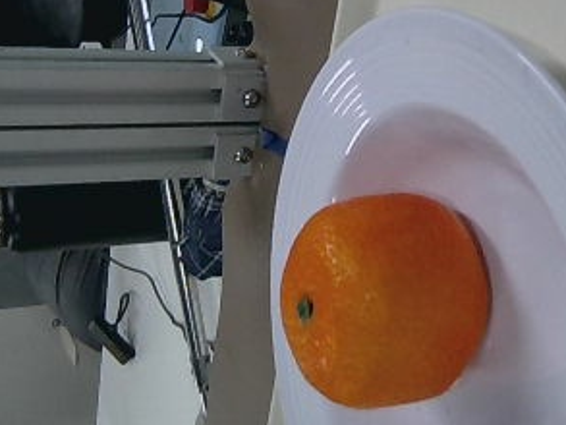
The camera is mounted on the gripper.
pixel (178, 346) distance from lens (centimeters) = 101.9
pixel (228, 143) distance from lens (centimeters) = 47.0
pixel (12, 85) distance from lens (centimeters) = 41.6
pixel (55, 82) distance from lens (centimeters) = 42.2
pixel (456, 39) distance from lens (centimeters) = 24.8
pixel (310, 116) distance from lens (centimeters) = 33.6
